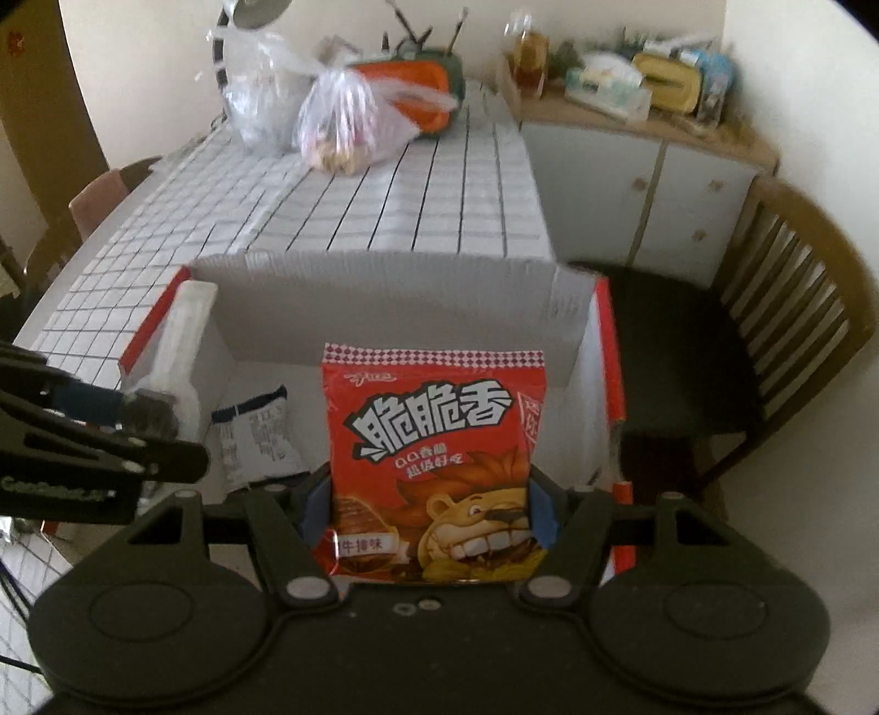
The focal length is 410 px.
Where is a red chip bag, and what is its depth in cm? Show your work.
Pixel: (432, 435)
Edge pixels: (330, 462), (529, 465)
Apparent size = √((529 − 330)² + (465 − 462)²) = 199 px
Physical size ≈ 6.4 cm
Distance = focal length × physical size / apparent size = 410 × 6.4 / 199 = 13.2 cm
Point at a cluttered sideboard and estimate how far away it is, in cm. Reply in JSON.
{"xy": [651, 194], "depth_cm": 68.5}
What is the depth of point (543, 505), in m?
0.106
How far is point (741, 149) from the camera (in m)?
0.583
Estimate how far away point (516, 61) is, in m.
0.620
